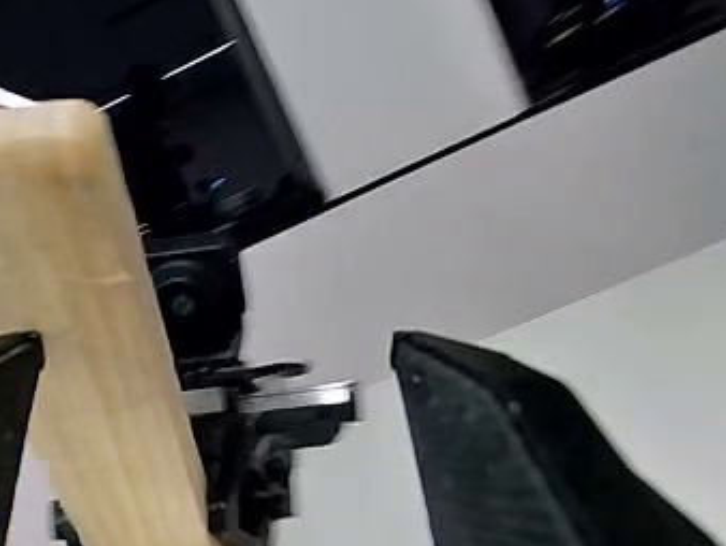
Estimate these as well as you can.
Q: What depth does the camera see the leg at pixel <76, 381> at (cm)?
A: approximately 12.1cm
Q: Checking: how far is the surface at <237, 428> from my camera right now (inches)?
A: approximately 7.7in
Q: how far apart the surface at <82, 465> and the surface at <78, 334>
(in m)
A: approximately 0.035m
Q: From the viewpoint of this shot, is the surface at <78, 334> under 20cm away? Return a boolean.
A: true
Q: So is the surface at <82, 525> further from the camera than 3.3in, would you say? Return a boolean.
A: true
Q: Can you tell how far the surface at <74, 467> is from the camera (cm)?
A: approximately 13.3cm
